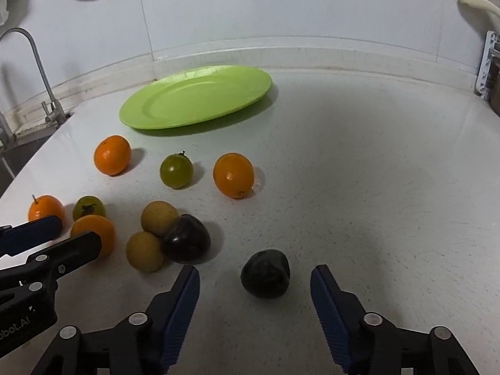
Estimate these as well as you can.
3D distance between the yellow-green fruit at (143, 246) and the dark purple fruit at (266, 272) (cm): 8
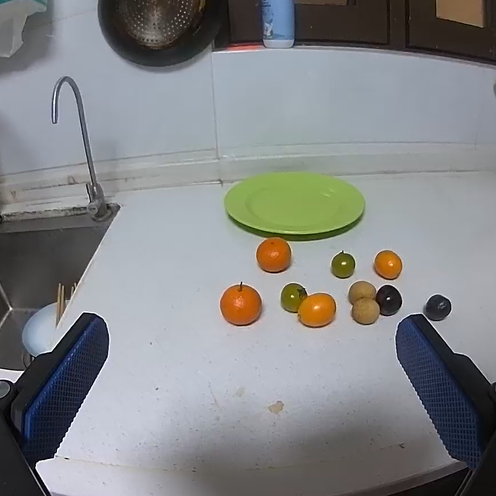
3D distance between the green plate at (295, 204) and the small orange at (242, 304) (cm): 27
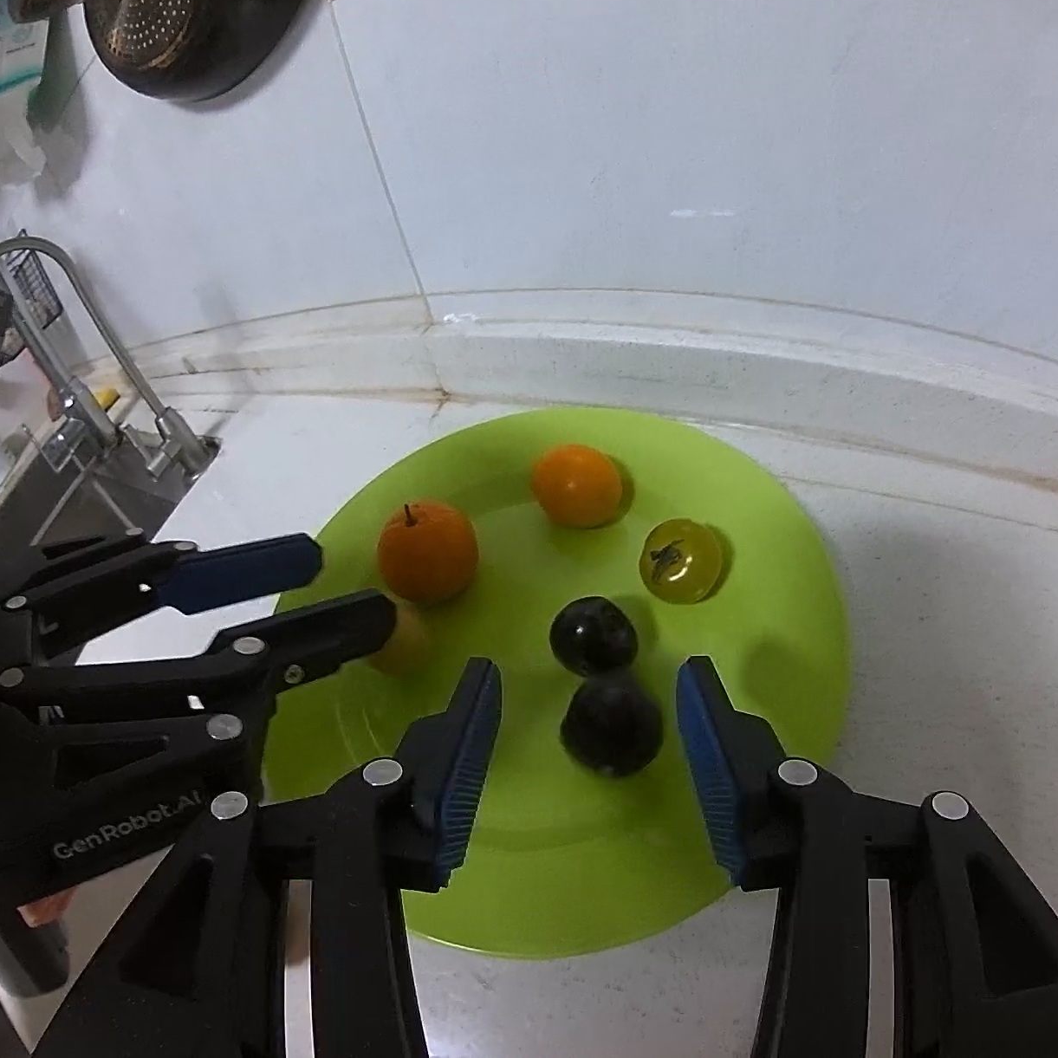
3D distance between the dark purple fruit at (592, 637) and the orange at (578, 484) (cm): 6
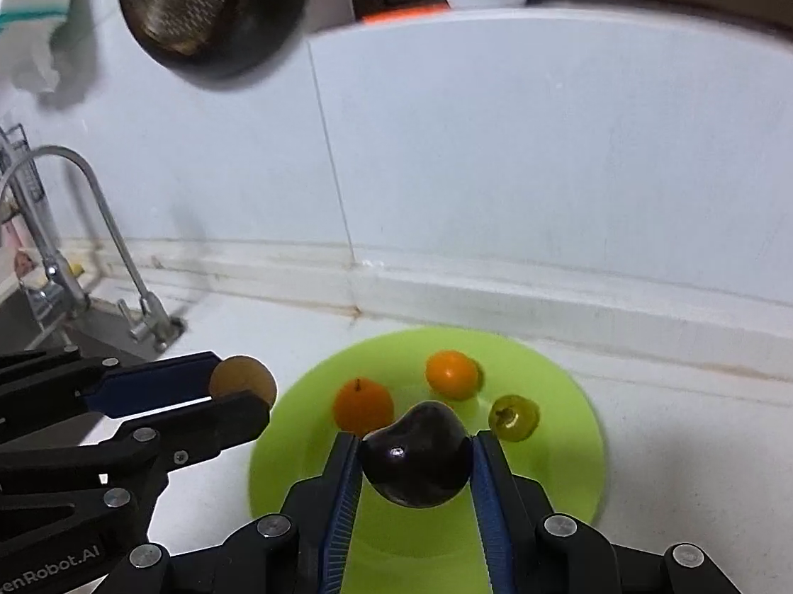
3D distance between the tap at (154, 323) and the dark purple fruit at (418, 460) (cm): 42
